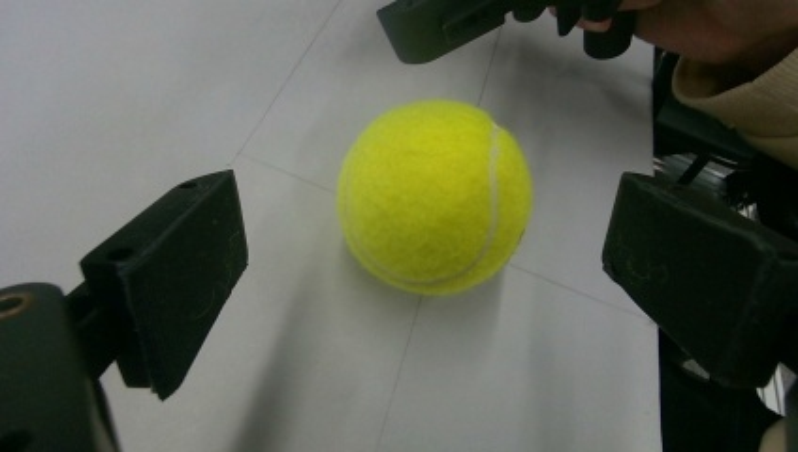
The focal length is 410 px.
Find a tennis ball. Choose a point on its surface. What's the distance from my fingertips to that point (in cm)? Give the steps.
Where the fingertips would meet: at (416, 208), depth ≈ 10.8 cm
Tennis ball: at (435, 179), depth ≈ 11.6 cm
Forward = object depth − fingertip depth = 11.6 − 10.8 = 0.8 cm
Right of the fingertips ≈ 0.6 cm
Down from the fingertips ≈ -0.8 cm
Distance = √(forward² + right² + down²) = √(0.8² + 0.6² + (-0.8)²) = 1.3 cm
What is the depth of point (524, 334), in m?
0.168
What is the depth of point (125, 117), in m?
0.168
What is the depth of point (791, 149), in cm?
22.6
